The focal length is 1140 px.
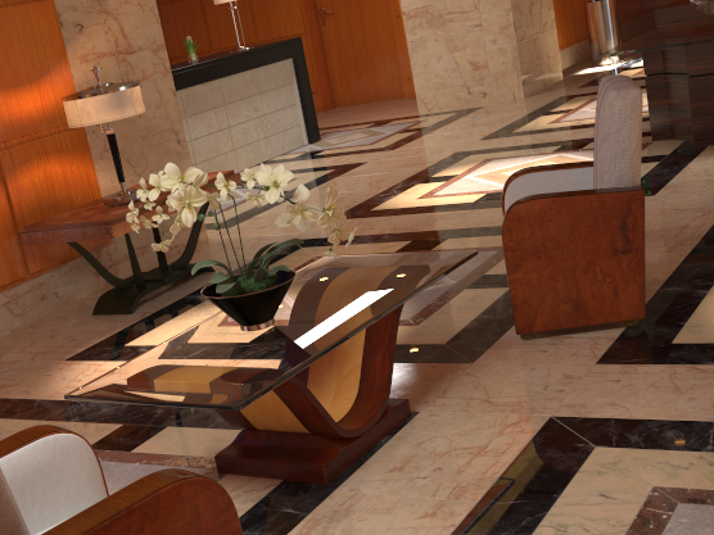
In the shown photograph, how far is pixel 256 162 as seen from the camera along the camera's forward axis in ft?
38.4

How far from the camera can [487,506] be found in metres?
3.40

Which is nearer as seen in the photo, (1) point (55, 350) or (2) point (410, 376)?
(2) point (410, 376)

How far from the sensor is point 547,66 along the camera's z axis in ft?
44.4

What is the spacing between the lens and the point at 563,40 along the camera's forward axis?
15.0 m

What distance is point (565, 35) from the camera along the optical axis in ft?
49.4

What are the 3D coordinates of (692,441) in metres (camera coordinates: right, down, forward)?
(1.03, 0.54, 3.59)

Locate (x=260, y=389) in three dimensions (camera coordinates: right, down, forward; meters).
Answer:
(-0.28, 0.35, 3.27)

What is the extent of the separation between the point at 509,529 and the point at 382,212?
496 centimetres

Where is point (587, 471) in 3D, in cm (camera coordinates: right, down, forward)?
(70, 62, 351)

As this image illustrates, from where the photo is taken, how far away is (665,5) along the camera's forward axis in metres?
18.7

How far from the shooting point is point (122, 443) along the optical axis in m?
4.45

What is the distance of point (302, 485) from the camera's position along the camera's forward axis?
3766mm

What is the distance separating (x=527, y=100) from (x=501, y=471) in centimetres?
941

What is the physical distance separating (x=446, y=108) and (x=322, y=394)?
9.47 meters

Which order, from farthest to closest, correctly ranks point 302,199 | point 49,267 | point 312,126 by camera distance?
1. point 312,126
2. point 49,267
3. point 302,199

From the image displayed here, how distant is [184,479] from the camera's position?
96.4 inches

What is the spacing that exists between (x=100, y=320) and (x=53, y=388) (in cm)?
118

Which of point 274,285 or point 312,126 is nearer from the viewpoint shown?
point 274,285

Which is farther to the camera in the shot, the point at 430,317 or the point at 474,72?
the point at 474,72

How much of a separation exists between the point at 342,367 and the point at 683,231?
8.55 ft

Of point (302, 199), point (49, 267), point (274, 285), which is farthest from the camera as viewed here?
point (49, 267)

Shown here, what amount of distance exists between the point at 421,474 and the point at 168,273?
3.48 metres
